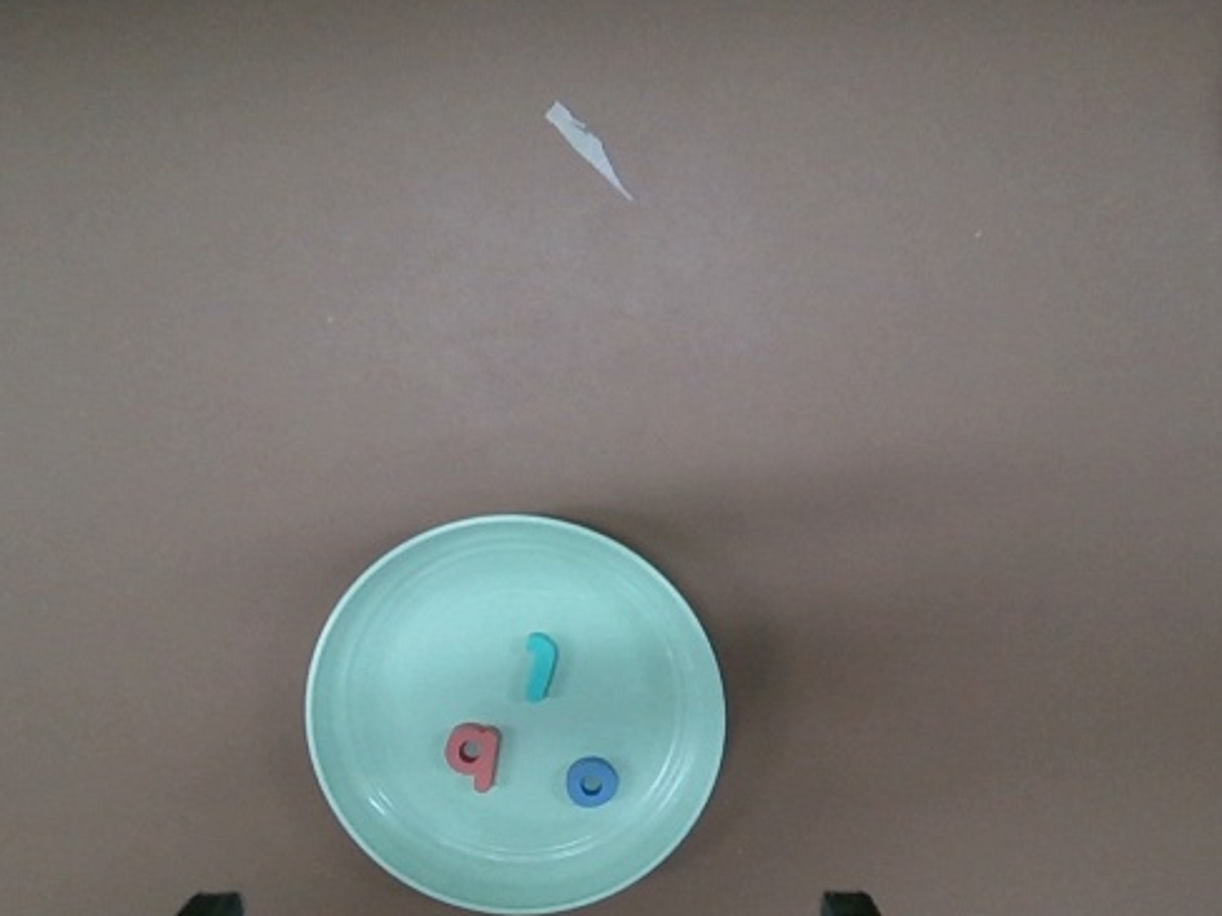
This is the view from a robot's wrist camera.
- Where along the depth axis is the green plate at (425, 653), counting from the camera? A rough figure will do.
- 47 cm
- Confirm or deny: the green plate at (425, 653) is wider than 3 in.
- Yes
